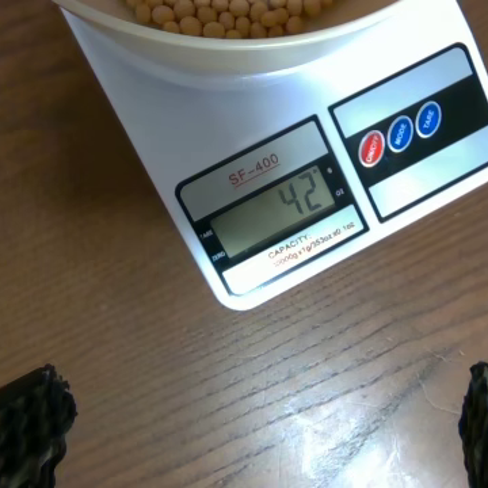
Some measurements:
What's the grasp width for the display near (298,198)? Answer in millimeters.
19
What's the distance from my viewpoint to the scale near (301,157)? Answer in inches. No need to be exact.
7
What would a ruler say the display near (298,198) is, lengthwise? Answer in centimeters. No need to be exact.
5
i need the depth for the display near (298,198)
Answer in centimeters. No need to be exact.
19
